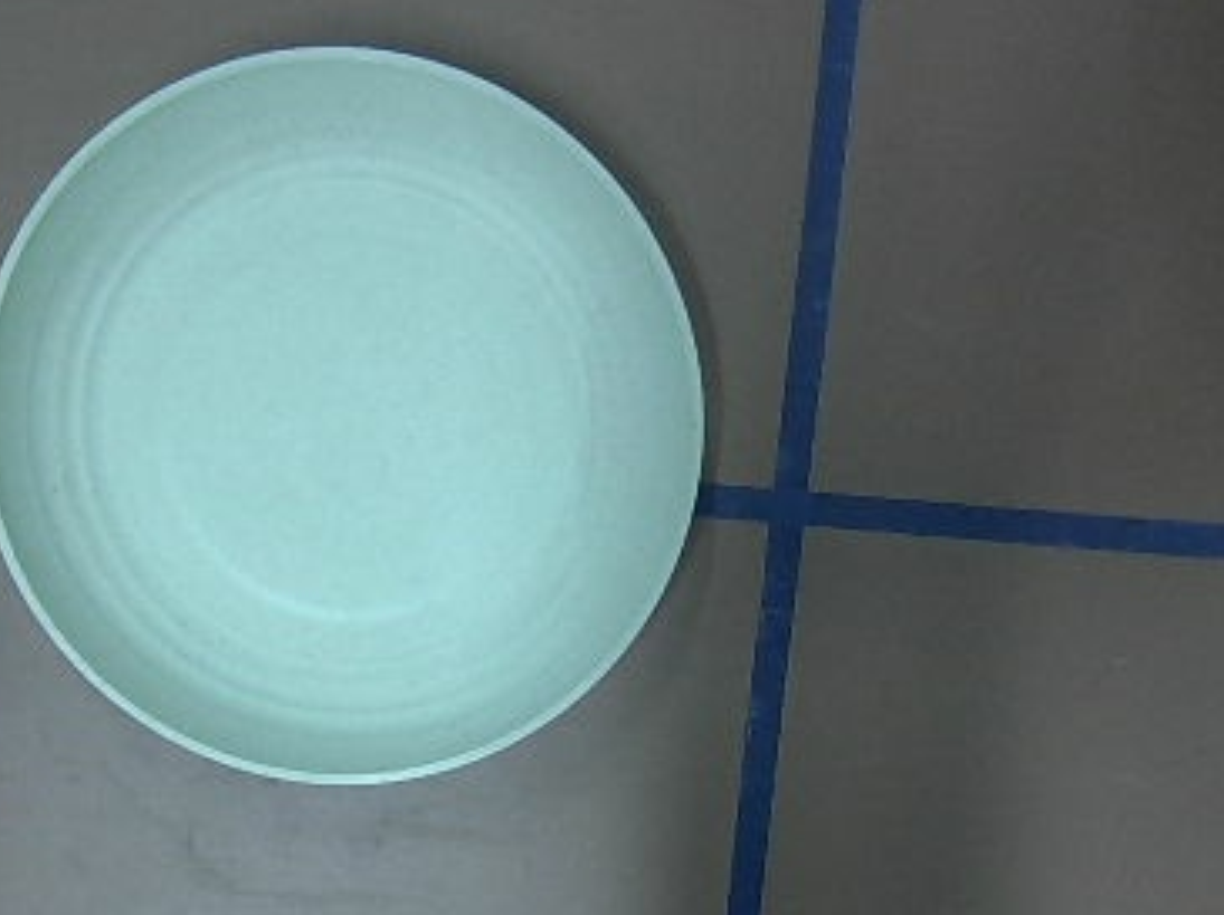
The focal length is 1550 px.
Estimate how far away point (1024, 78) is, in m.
0.432
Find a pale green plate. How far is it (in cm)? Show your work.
Pixel: (340, 370)
Edge pixels: (340, 48), (340, 779)
Size in pixels = 779 - 48 = 731 px
Real size ≈ 20.1 cm
Depth = focal length × real size / size in pixels = 1550 × 20.1 / 731 = 42.6 cm
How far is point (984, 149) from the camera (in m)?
0.435
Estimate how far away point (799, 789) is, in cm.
46.7
